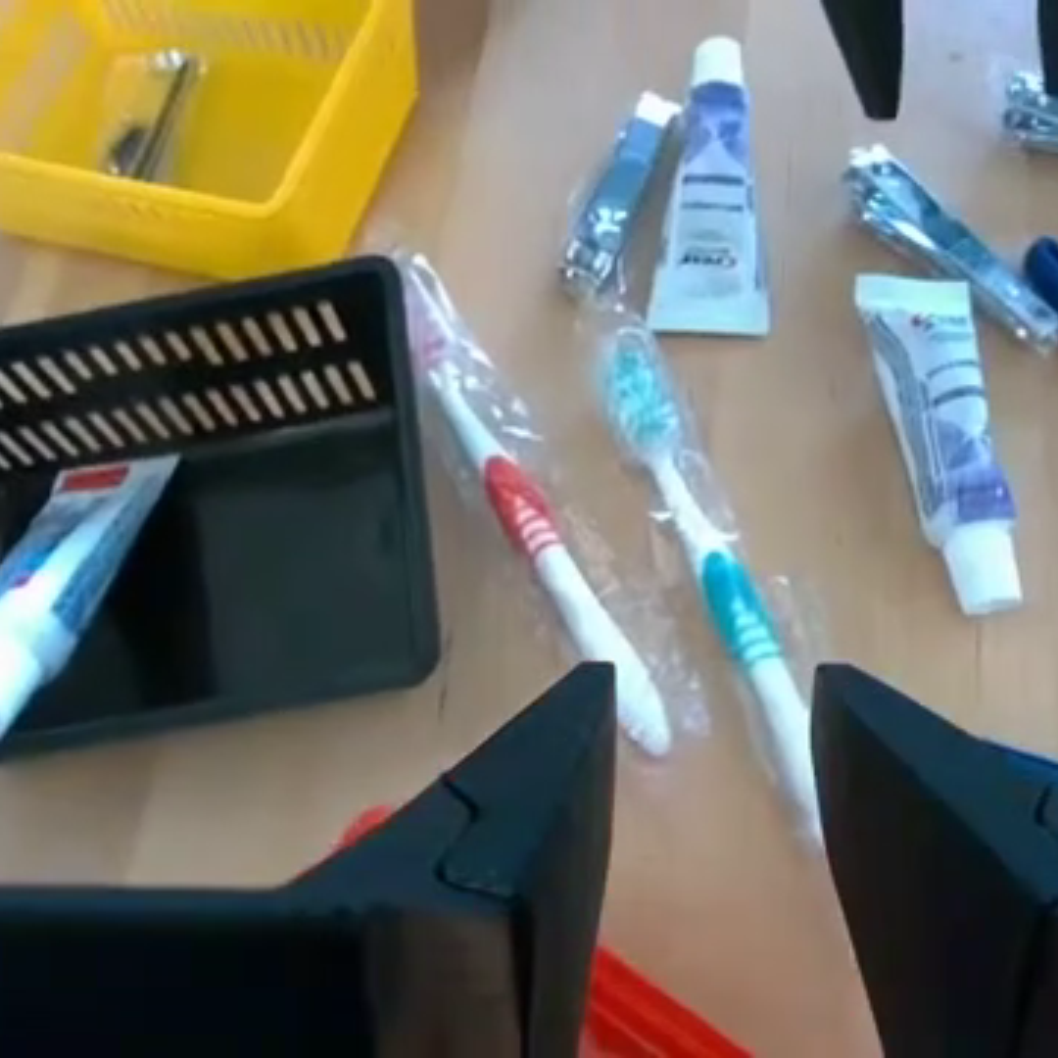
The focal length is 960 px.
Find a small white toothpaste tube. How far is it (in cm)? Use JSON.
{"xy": [42, 592], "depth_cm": 22.3}
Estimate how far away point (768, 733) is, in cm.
24.5
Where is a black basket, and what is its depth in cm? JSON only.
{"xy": [271, 603], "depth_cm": 26.6}
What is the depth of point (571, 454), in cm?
27.8
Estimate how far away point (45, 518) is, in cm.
25.7
